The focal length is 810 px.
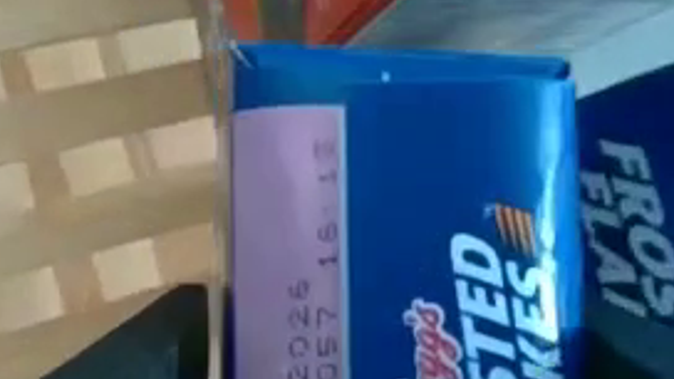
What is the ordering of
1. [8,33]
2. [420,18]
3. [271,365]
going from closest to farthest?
1. [271,365]
2. [420,18]
3. [8,33]

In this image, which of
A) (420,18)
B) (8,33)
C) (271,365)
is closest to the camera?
(271,365)

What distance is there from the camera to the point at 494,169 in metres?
0.09

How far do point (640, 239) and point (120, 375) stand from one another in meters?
0.08

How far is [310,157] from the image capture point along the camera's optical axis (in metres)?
0.09

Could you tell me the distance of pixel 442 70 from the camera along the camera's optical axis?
88mm

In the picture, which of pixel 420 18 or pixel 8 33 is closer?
pixel 420 18

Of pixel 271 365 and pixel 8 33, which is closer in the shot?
pixel 271 365

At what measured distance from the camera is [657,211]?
11.9 cm

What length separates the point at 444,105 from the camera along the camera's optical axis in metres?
0.09

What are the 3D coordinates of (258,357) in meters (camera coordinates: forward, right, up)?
(0.085, -0.008, -0.018)

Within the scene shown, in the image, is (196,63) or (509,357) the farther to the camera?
(196,63)

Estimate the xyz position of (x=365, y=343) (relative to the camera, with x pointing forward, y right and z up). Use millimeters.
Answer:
(84, 3, -16)

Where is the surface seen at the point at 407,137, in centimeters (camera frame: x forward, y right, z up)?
(8.6, 0.7, 0.6)

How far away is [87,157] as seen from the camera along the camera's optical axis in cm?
20.3

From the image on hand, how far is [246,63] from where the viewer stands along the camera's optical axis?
8.8 cm

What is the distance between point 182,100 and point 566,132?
14.1 cm

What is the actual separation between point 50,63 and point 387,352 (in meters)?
0.15

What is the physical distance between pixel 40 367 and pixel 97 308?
19 millimetres

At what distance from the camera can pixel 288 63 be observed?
88 mm

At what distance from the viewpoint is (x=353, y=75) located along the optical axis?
8.7 cm
